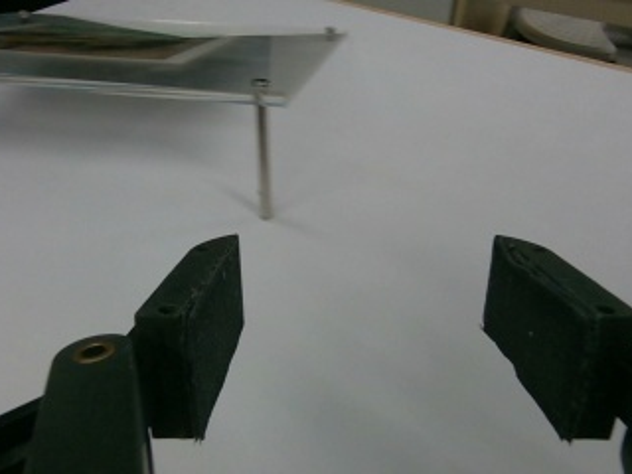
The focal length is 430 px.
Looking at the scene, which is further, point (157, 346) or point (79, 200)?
point (79, 200)

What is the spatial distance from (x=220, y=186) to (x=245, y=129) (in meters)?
0.060

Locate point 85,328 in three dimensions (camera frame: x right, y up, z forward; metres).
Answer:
(-0.100, -0.040, 0.189)

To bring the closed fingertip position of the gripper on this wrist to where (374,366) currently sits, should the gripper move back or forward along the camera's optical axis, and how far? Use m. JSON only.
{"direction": "forward", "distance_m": 0.060}

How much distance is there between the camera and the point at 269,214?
0.769 ft

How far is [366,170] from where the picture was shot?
0.258 m

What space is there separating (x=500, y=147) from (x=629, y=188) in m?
0.075

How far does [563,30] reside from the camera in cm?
152.4

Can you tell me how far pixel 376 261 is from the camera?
209 millimetres

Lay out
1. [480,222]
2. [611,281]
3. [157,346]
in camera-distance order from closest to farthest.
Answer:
[157,346], [611,281], [480,222]

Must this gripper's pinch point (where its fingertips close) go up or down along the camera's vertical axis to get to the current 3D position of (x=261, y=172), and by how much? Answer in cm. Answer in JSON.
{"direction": "up", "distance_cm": 4.0}

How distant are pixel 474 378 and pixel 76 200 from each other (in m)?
0.229

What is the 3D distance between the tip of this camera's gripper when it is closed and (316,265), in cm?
9.8

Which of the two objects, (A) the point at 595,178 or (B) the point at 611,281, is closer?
(B) the point at 611,281

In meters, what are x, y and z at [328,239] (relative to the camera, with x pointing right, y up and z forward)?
(0.007, -0.001, 0.220)

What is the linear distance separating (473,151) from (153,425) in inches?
9.77

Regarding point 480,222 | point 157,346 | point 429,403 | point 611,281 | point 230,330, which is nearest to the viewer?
point 157,346

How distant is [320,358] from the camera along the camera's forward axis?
175mm

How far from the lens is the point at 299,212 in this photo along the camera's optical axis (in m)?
0.235

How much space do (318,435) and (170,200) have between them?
15.4 cm

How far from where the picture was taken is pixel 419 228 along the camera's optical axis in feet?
0.734

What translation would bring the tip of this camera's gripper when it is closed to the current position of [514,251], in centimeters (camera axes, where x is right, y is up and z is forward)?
(3.0, 0.3, -2.2)

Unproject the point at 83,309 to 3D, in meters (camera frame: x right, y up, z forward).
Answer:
(-0.105, -0.033, 0.196)

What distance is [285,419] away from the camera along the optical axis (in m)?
0.159

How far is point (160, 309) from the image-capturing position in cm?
7.1

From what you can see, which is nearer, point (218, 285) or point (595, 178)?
point (218, 285)

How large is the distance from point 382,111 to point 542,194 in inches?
4.83
